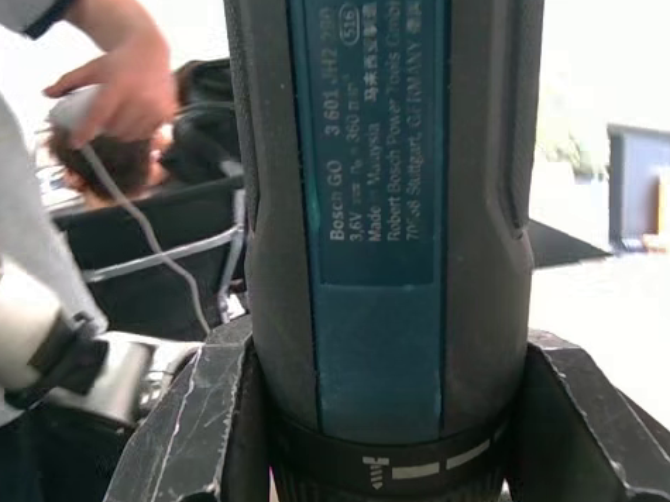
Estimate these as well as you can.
closer to camera (the spot at pixel (577, 384) vs the spot at pixel (75, 411)) = spot at pixel (577, 384)
Euclidean the spot at pixel (4, 199)–the spot at pixel (332, 291) (mm) = 592
estimated depth of the spot at pixel (667, 444) (mm) = 60
the spot at pixel (4, 199) vs the spot at pixel (332, 291) nearer camera = spot at pixel (332, 291)
